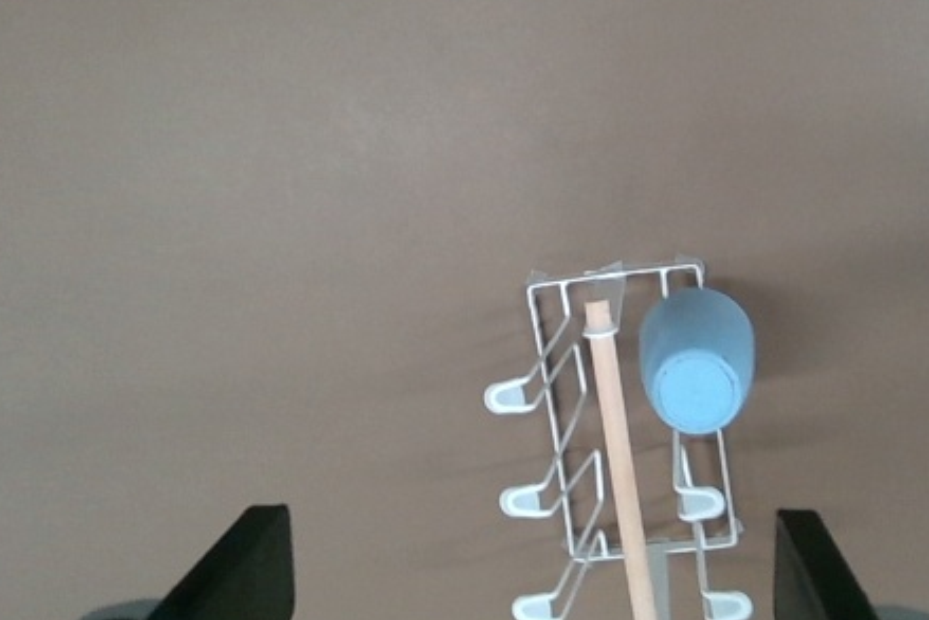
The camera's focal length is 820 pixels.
What is the remaining forward travel for the fingers to reach the wooden rod at pixel column 621, row 494 in inches? Answer in JSON.
=> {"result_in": 11.9}
Which side of the fingers is the wooden rod at pixel column 621, row 494 on, and how far over in inches? Answer in JSON. Count right as positive.
=> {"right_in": 1.2}
